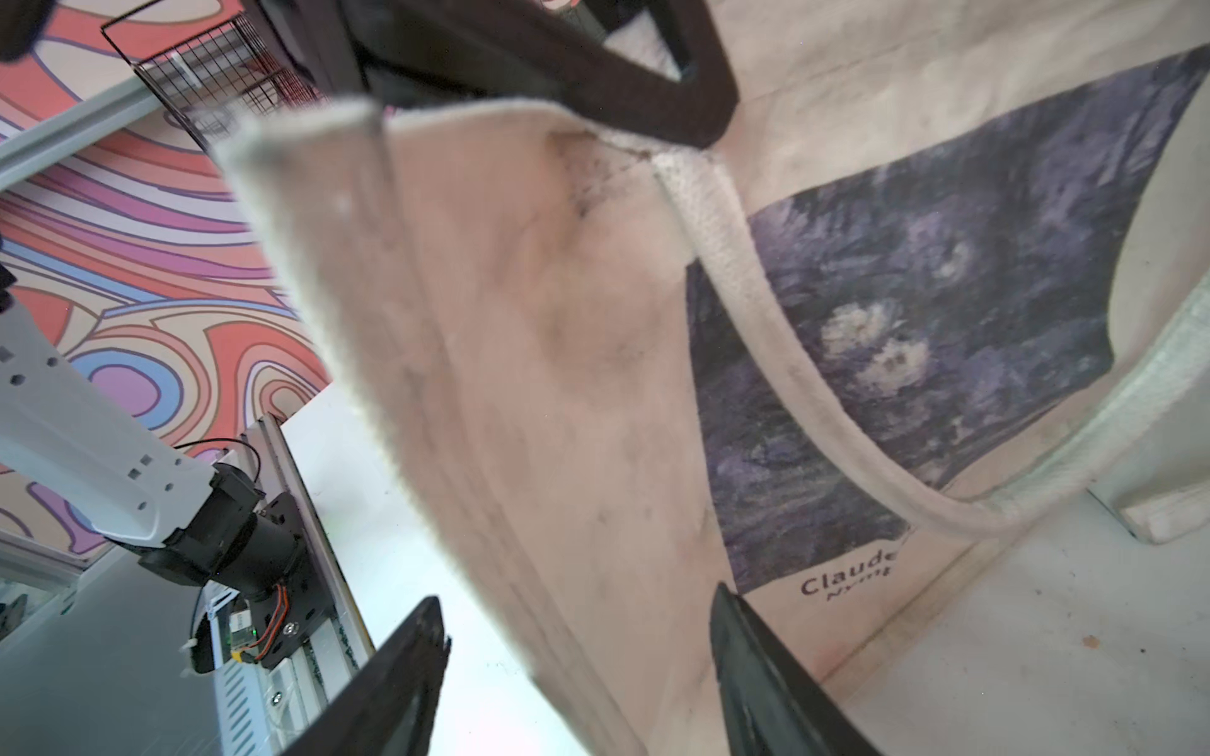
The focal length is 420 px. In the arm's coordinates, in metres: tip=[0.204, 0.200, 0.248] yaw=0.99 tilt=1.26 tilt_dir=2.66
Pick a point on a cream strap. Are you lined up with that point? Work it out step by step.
Cream strap: pixel (752, 314)
Going straight down, the gripper lands at: (702, 754)
Error right in the picture ≈ 0.052 m
Error up in the picture ≈ 0.061 m
Picture right, in the arm's axes = (cos(yaw), sin(yaw)) = (cos(0.99), sin(0.99)) = (0.549, 0.836)
Picture up, in the arm's axes = (-sin(yaw), cos(yaw)) = (-0.836, 0.549)
Move = error right × picture right + error up × picture up = 0.052 × (0.549, 0.836) + 0.061 × (-0.836, 0.549) = (-0.022, 0.077) m
Goal = tip + move = (0.204, 0.200) + (-0.022, 0.077) = (0.182, 0.277) m
Length of the move = √((-0.022)² + 0.077²) = 0.080 m
Lined up (within 0.02 m)? 0.080 ≥ 0.02, so no
